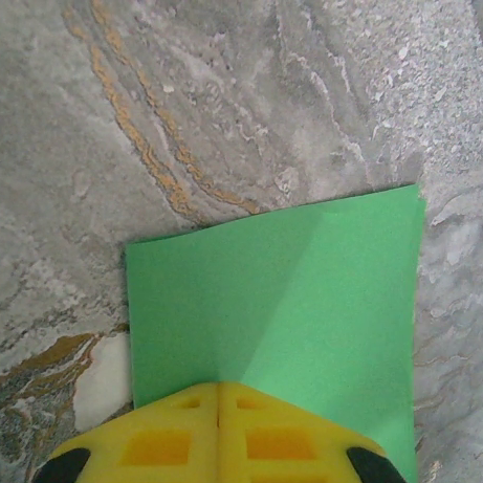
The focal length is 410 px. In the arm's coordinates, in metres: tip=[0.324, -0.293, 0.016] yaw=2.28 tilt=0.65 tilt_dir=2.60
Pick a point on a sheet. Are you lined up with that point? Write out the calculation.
Sheet: pixel (288, 304)
Where the gripper would land, going straight down: (211, 403)
Gap right in the picture ~ 0.023 m
Gap up in the picture ~ 0.019 m
Picture right, in the arm's axes = (cos(yaw), sin(yaw)) = (cos(2.28), sin(2.28)) = (-0.651, 0.759)
Picture up, in the arm's axes = (-sin(yaw), cos(yaw)) = (-0.759, -0.651)
Move = gap right * picture right + gap up * picture up = 0.023 * (-0.651, 0.759) + 0.019 * (-0.759, -0.651) = (-0.029, 0.005) m
New position = tip + move = (0.324, -0.293) + (-0.029, 0.005) = (0.295, -0.288) m
Distance to move = sqrt((-0.029)**2 + 0.005**2) = 0.029 m
Lined up (within 0.02 m)? 0.029 >= 0.02, so no
